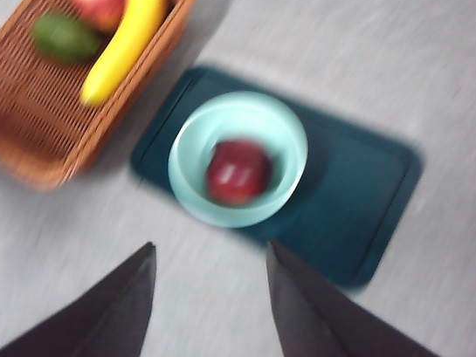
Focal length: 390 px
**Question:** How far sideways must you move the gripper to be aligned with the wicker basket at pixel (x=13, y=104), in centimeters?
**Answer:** 23.4 cm left

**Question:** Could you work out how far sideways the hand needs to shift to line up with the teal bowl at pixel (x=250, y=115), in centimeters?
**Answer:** 3.9 cm right

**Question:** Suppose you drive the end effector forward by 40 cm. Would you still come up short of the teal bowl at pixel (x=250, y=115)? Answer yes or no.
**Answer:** no

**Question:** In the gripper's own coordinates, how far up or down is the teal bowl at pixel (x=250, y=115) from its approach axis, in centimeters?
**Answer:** 2.5 cm down

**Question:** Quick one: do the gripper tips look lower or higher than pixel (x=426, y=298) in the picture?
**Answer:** higher

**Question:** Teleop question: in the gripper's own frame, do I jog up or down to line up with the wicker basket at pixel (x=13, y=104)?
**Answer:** down

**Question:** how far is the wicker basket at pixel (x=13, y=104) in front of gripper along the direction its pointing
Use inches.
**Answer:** 14.2 in

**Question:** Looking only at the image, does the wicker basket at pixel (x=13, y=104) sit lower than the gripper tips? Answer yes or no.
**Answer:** no

